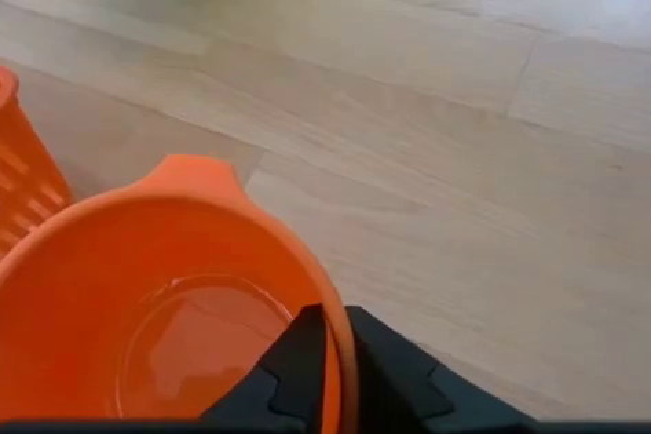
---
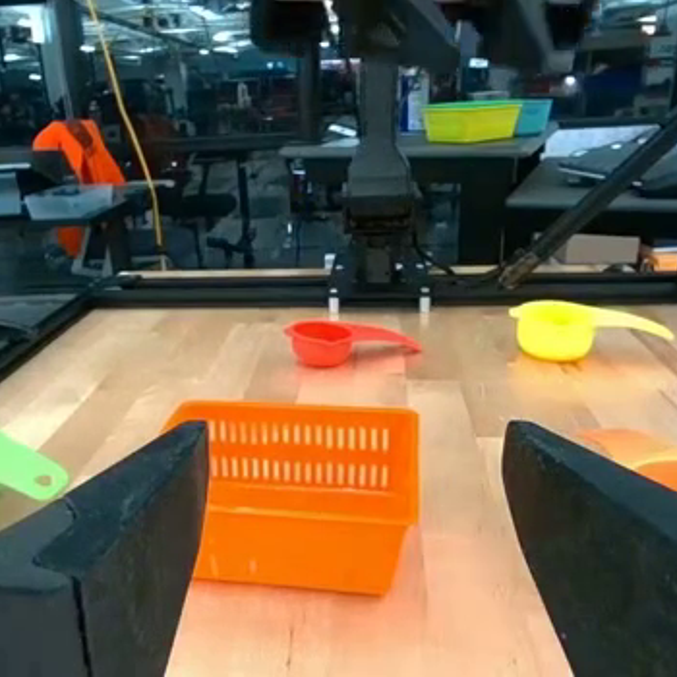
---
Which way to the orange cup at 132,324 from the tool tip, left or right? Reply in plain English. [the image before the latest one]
Relative to the end effector, the orange cup at 132,324 falls on the left.

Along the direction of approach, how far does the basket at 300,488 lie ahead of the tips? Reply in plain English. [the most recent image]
The basket at 300,488 lies ahead of the gripper tips, along the gripper axis, by 9.9 inches.

